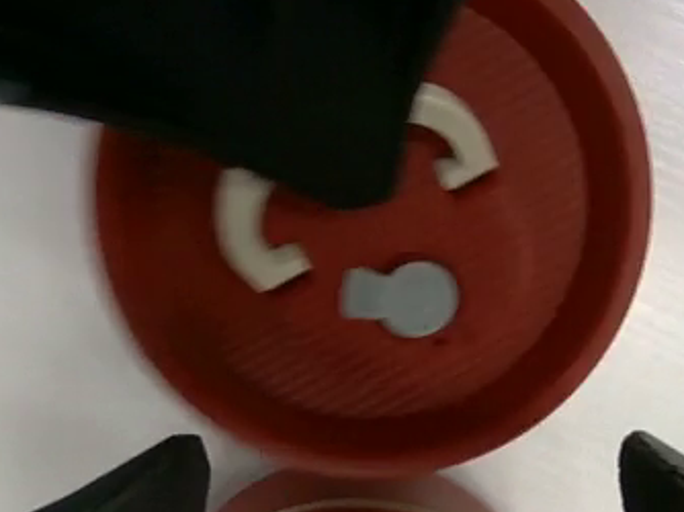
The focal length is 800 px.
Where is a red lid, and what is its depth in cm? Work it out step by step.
Position in the image: (394, 338)
Opposite edges: (149, 360), (642, 128)
Size in pixels = sqrt((642 - 149)^2 + (360 - 128)^2) = 545 px
Real size ≈ 11.0 cm
Depth = focal length * real size / size in pixels = 800 * 11.0 / 545 = 16.1 cm
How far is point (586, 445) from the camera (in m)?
0.248
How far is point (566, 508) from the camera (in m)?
0.253
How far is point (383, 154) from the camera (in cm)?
13.6
